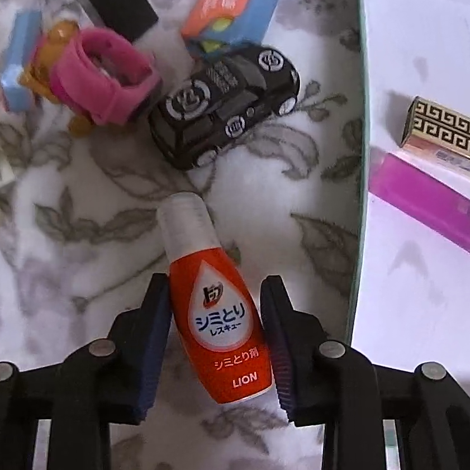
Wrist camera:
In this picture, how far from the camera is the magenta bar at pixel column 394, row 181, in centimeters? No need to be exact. Approximately 12 cm.
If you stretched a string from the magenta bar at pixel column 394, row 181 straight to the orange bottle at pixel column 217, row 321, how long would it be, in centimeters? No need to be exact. Approximately 9 cm.
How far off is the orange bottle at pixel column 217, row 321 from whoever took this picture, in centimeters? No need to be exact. Approximately 10 cm.
